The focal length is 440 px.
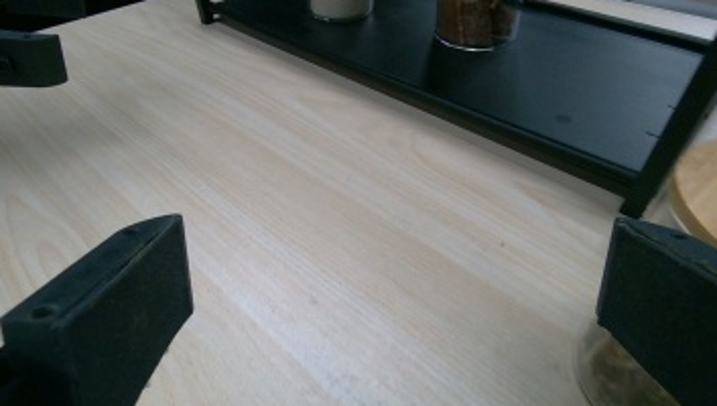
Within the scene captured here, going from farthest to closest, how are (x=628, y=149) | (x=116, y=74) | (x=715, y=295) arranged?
(x=116, y=74) > (x=628, y=149) > (x=715, y=295)

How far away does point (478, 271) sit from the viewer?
197 mm

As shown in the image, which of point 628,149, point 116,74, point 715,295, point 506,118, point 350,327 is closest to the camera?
point 715,295

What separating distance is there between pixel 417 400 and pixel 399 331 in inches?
1.09

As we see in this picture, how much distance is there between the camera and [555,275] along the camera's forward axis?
0.640ft

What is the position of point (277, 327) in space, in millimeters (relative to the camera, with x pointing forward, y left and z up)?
(177, 33, -50)

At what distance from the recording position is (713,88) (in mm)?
171

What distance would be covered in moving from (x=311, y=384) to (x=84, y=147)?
21.4 cm

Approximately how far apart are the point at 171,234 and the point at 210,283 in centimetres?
12.7

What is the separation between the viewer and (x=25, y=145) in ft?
0.892

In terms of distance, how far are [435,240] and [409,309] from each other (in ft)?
0.136

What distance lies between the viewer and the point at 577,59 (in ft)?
1.061

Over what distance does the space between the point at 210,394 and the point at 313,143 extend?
0.156 m

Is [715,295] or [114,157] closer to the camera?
[715,295]

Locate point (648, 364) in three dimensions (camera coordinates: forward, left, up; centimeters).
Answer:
(8.2, -5.3, -3.0)

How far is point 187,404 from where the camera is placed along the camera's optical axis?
154mm

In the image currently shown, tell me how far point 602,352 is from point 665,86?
22.9cm

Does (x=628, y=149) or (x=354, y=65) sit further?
(x=354, y=65)

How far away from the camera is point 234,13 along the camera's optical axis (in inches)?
15.38

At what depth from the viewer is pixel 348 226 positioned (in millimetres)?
218

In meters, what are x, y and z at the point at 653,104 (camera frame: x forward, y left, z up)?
(0.276, -0.184, 0.061)

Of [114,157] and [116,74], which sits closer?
[114,157]

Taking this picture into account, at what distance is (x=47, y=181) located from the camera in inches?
9.65
